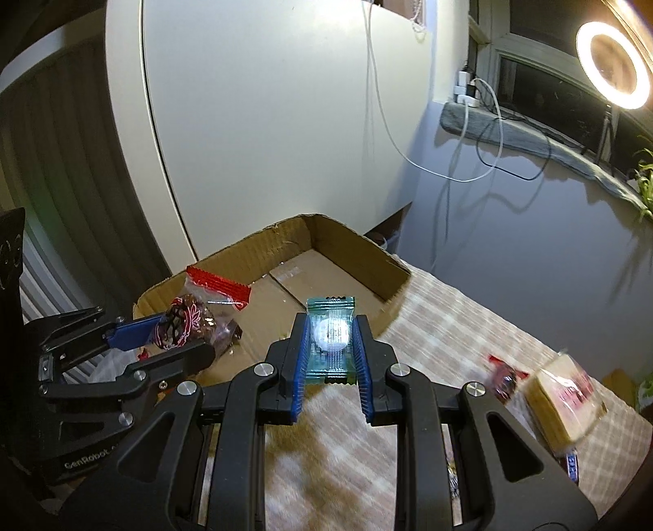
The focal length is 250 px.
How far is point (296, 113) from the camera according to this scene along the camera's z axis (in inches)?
12.03

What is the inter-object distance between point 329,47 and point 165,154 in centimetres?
27.2

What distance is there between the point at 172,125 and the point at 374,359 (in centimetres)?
27.3

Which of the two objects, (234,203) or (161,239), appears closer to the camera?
(161,239)

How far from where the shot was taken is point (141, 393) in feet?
0.25

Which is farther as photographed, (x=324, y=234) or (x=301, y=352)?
(x=324, y=234)

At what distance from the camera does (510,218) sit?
522mm

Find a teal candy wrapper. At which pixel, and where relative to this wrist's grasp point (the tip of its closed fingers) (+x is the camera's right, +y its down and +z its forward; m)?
[332,338], offset (0.001, 0.002, -0.013)

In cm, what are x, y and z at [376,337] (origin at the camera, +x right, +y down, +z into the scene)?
(5.3, 8.4, 25.5)

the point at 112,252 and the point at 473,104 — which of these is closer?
the point at 112,252

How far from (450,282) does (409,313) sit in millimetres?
573

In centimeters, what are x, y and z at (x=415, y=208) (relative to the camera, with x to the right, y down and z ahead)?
(27.4, -15.5, 74.2)

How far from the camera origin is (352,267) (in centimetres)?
31.3

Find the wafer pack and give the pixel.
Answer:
[558,400]

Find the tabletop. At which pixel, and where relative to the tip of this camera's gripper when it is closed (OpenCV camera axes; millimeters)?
[470, 326], offset (170, 45, 129)

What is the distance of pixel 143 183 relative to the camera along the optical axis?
200mm

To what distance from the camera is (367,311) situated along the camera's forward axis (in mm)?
278

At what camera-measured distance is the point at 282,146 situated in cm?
32.0

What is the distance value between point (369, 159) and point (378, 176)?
6.2 cm

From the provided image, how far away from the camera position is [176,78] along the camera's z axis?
0.563 ft
